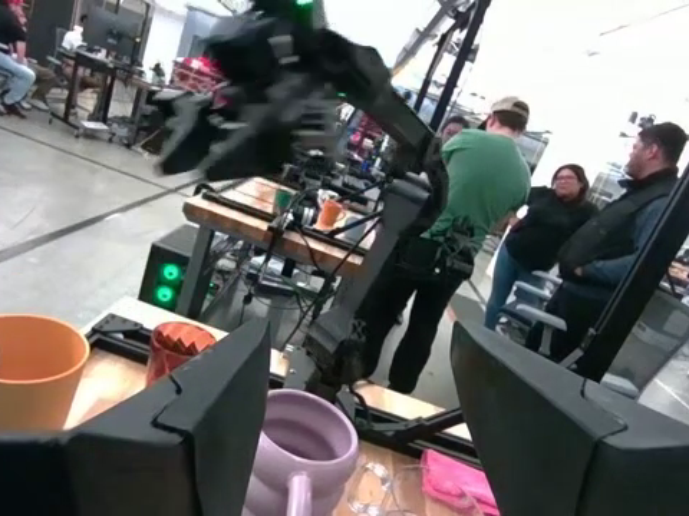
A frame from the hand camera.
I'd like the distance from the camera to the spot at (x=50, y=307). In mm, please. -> 2200 mm.
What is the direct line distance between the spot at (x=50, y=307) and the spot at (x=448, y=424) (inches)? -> 85.3 in.
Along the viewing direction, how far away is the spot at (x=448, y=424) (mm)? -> 737 mm.
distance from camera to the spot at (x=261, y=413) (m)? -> 0.092 m.
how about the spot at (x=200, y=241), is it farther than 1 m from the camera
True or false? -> True.
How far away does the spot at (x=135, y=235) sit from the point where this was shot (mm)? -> 3344 mm.
